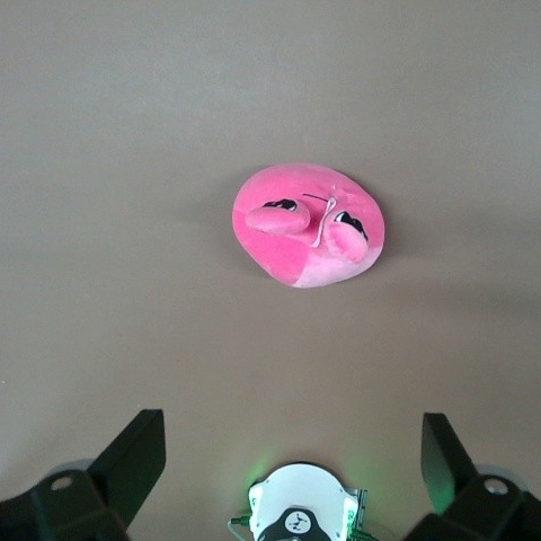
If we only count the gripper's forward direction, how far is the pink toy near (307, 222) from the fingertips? About 11.0 inches.
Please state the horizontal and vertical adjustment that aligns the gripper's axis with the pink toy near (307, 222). Left by 0.2 inches / up by 3.6 inches.
